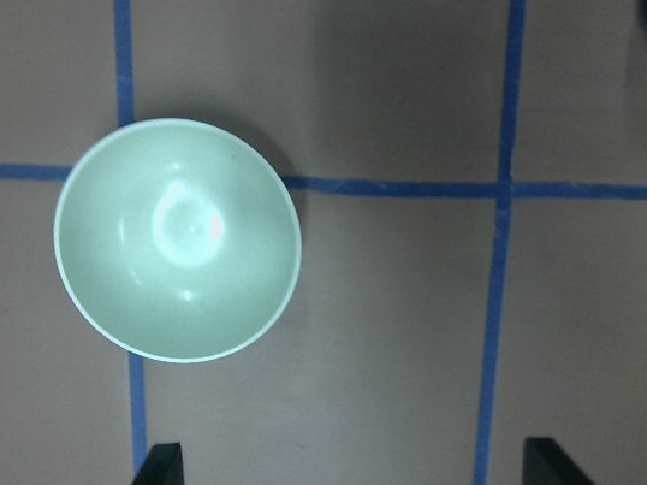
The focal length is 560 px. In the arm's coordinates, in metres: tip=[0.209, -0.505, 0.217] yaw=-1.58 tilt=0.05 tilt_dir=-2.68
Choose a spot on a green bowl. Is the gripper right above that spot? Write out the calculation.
Green bowl: at (178, 226)
Spot straight below the gripper: (319, 287)
Offset right in the picture ≈ -0.088 m
Offset up in the picture ≈ 0.044 m
Picture right, in the arm's axes = (cos(yaw), sin(yaw)) = (cos(-1.58), sin(-1.58)) = (-0.009, -1.000)
Picture up, in the arm's axes = (-sin(yaw), cos(yaw)) = (1.000, -0.009)
Move = offset right · picture right + offset up · picture up = -0.088 · (-0.009, -1.000) + 0.044 · (1.000, -0.009) = (0.045, 0.088) m
Target = tip + move = (0.209, -0.505) + (0.045, 0.088) = (0.254, -0.417) m
Length of the move = √(0.045² + 0.088²) = 0.099 m
Lined up (within 0.02 m)? 0.099 ≥ 0.02, so no
